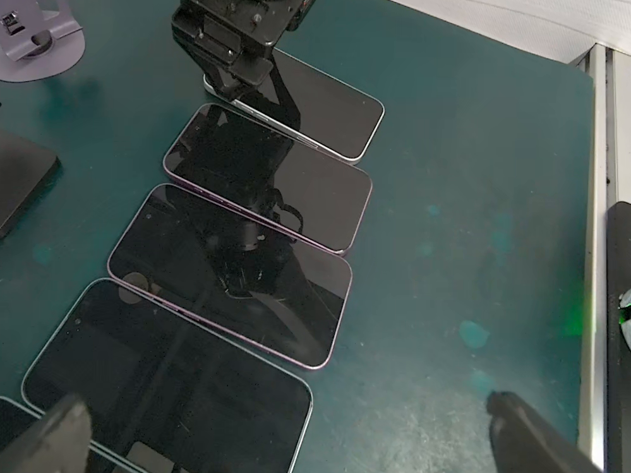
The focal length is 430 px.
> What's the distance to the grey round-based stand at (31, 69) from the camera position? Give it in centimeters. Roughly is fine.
The camera is 35 centimeters from the grey round-based stand at (31, 69).
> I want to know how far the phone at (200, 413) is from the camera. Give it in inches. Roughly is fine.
9 inches from the camera.
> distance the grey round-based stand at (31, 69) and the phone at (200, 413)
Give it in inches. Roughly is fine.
I'd say 11 inches.
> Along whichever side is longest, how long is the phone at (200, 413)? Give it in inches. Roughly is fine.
It's 6 inches long.
